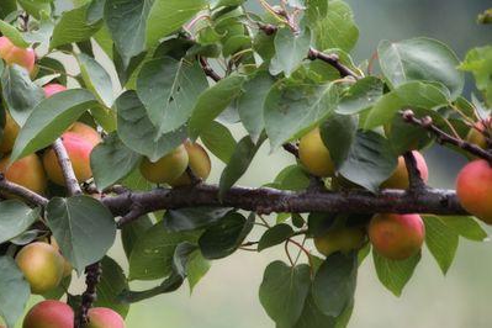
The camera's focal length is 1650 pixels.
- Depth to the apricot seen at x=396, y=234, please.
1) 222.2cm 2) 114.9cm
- 2
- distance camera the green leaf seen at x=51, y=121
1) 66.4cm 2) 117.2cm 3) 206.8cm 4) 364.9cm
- 2
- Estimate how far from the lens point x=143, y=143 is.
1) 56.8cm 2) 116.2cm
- 2
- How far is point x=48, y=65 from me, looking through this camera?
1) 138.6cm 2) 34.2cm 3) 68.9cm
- 1
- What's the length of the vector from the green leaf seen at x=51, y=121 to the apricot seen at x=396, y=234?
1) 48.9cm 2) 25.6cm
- 2
